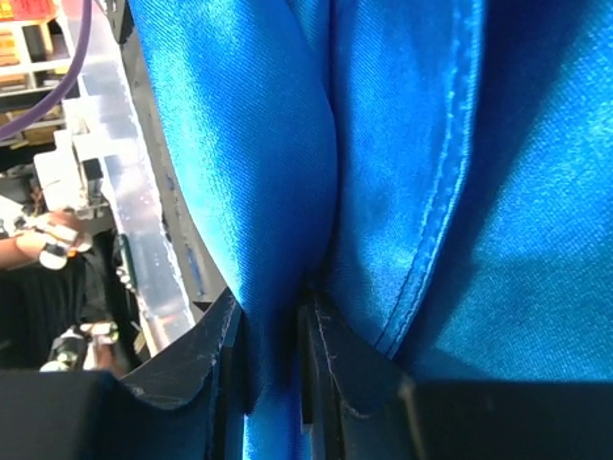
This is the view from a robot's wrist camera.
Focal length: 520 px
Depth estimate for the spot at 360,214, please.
~121 mm
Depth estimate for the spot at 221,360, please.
~91 mm
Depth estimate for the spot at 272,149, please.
~110 mm
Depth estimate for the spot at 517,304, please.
~90 mm
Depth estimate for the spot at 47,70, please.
~3251 mm
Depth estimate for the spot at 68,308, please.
~1001 mm
